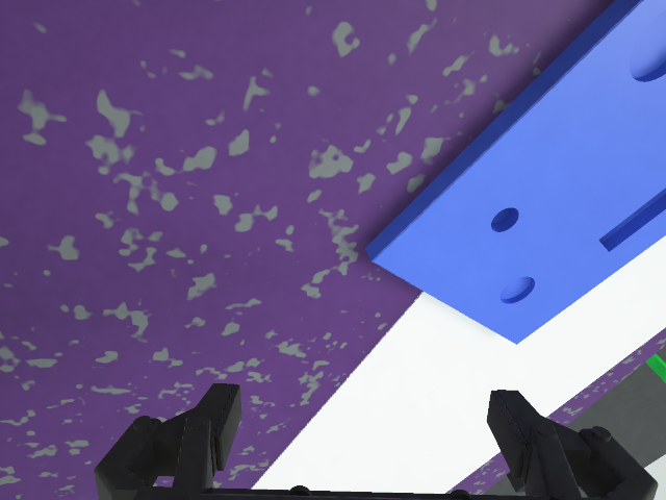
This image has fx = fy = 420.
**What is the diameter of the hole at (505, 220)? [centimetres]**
1.2 cm

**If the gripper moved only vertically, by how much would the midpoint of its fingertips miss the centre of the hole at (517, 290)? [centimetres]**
9.1 cm

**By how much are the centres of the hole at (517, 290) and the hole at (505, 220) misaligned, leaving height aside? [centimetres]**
4.9 cm

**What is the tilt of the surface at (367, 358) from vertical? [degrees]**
85°

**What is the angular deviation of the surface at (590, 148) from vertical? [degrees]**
90°

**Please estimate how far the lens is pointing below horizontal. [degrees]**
48°

